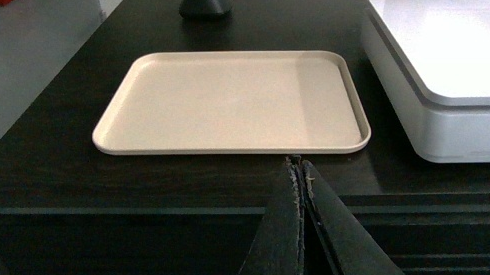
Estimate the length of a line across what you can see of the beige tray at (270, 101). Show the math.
Real span ≈ 30.4 cm
Endpoints: (110, 103), (359, 101)
Apparent span = √((359 − 110)² + (103 − 101)²) = 249 px
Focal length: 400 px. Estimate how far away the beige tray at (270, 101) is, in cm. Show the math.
Depth = focal length × real span ÷ apparent span = 400 × 30.4 ÷ 249 = 48.8 cm
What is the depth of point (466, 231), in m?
0.387
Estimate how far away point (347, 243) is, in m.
0.071
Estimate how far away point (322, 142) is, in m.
0.434
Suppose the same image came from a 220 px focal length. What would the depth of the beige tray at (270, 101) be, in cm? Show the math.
Depth = focal length × real span ÷ apparent span = 220 × 30.4 ÷ 249 = 26.9 cm
